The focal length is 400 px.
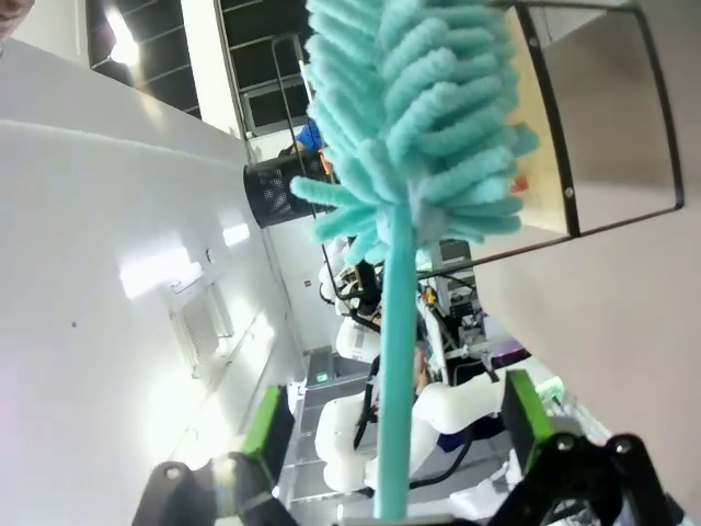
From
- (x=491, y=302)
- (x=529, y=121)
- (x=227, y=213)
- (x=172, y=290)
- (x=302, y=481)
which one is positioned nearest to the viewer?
(x=529, y=121)

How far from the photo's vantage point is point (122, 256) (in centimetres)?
224.6

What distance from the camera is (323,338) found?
20.851 feet

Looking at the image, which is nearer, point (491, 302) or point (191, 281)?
point (491, 302)

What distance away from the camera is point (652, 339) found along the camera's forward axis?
37.8 cm

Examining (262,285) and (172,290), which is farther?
(262,285)

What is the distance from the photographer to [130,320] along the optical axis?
7.270ft

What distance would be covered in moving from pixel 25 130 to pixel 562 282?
2.218m

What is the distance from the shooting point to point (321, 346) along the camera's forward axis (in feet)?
20.846

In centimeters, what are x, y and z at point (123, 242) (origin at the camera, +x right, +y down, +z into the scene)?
(-140.1, -19.7, 229.2)

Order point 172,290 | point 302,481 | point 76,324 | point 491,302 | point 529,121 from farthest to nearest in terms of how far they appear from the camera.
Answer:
point 302,481, point 172,290, point 76,324, point 491,302, point 529,121

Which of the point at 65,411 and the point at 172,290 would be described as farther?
the point at 172,290

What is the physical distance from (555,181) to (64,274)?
2.106m

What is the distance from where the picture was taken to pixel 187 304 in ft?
9.945

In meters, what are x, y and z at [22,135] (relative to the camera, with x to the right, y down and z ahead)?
(-1.552, -0.671, 1.401)

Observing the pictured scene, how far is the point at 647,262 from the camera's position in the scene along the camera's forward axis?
1.210 ft

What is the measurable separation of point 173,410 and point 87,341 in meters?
0.885

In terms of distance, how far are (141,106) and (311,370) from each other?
4285 millimetres

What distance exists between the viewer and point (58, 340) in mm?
1547

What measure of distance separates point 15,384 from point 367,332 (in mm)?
1445

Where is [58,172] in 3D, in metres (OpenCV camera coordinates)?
(-1.510, -0.538, 1.703)

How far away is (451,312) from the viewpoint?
7.833ft

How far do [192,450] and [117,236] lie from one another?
155.1 centimetres
